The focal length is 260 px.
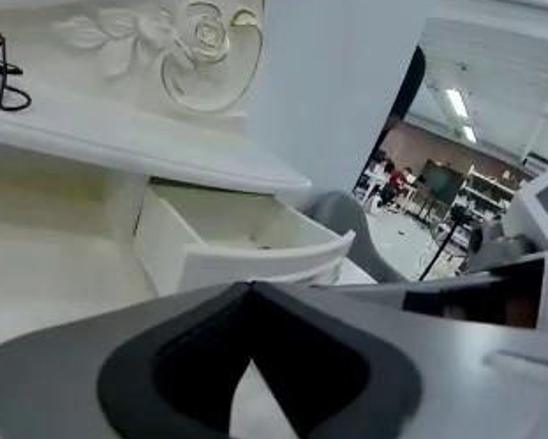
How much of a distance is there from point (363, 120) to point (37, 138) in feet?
1.981

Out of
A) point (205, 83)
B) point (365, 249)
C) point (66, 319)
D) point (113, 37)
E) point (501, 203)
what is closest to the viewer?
point (66, 319)

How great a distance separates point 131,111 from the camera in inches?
8.72

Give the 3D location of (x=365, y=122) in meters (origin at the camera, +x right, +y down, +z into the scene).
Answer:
(0.219, -0.220, 0.581)

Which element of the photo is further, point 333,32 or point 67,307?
point 333,32

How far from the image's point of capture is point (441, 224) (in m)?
4.301

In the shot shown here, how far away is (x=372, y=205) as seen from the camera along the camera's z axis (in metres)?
4.737

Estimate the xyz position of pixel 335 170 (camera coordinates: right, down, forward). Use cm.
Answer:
(14.3, -11.1, 60.1)

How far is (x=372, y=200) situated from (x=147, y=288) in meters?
4.946

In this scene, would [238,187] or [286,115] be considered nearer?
[238,187]

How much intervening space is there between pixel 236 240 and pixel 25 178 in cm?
21.0

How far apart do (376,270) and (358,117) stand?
467 millimetres

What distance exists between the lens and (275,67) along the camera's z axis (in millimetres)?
345

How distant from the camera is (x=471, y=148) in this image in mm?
3909

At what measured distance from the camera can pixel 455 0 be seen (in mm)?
1756

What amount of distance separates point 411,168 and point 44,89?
514.7 cm

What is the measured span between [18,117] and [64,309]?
0.379ft

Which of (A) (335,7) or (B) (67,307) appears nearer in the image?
(B) (67,307)

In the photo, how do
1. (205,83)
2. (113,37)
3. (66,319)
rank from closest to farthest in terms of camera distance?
(66,319), (113,37), (205,83)

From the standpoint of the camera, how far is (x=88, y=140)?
12.9 cm

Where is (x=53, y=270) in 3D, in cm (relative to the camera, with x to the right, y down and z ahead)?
(-14.5, 4.2, 14.9)

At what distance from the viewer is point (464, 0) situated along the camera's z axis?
1702mm

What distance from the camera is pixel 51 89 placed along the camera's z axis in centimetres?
16.8
